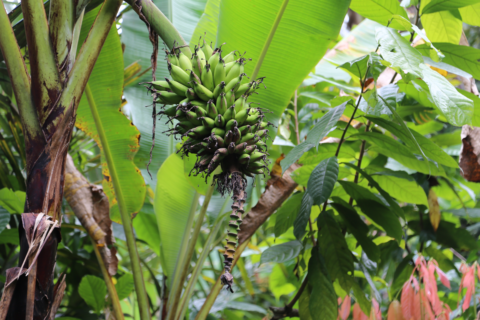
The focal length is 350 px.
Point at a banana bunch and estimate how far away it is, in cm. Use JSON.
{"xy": [214, 111], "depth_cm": 100.7}
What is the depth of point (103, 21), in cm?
113.7
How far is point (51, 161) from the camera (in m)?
1.093
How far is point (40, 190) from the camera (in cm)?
107.3
